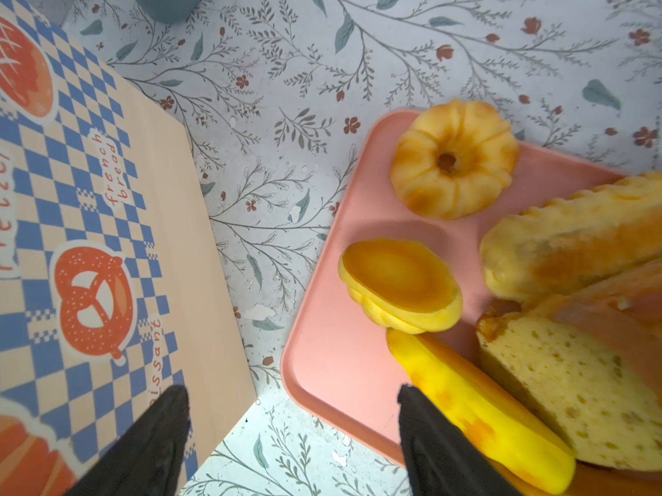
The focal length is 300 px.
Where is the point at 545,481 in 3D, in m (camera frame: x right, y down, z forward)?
(0.122, 0.126, 0.194)

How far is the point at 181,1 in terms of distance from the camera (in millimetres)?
289

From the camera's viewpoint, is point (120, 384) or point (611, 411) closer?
point (120, 384)

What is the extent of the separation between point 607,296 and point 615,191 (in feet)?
0.22

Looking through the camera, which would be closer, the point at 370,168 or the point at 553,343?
the point at 553,343

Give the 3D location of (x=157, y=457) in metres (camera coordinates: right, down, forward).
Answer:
(-0.046, 0.052, 0.075)

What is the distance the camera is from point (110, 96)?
190mm

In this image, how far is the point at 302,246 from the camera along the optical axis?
0.29 m

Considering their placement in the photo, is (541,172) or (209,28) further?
(209,28)

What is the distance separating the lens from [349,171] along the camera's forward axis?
287 millimetres

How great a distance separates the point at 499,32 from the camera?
0.935ft

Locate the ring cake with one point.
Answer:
(453, 159)

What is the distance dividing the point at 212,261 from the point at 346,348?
0.480 feet

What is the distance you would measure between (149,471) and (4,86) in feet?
0.54

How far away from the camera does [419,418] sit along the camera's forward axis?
88 mm

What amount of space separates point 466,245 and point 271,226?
0.18 meters

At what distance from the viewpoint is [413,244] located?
9.61 inches

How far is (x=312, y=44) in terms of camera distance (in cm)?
29.8
